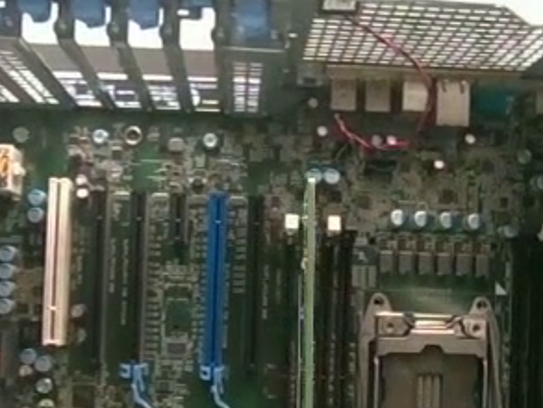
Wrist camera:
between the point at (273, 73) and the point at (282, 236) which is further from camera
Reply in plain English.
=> Looks like the point at (282, 236).
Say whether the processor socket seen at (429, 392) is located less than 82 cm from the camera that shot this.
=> yes
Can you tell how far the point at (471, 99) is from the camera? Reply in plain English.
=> It's roughly 39.2 cm from the lens.
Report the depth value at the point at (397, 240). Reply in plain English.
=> 39.3 cm.
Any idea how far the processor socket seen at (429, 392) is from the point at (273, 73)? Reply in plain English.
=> Around 18.6 cm, point to point.
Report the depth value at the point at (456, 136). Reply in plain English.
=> Its depth is about 40.1 cm.
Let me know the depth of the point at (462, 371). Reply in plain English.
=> I'd say 38.3 cm.
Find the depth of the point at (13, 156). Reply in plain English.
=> The camera is 37.2 cm from the point at (13, 156).
